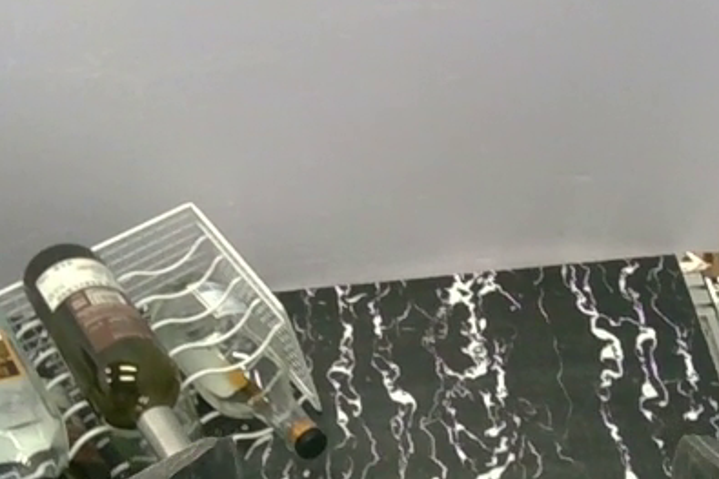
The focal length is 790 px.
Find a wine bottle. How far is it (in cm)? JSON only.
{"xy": [122, 366], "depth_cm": 62.5}
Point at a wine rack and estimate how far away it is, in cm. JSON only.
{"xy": [170, 254], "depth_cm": 80.3}
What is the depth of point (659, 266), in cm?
89.9
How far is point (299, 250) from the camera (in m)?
0.886
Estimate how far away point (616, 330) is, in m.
0.837
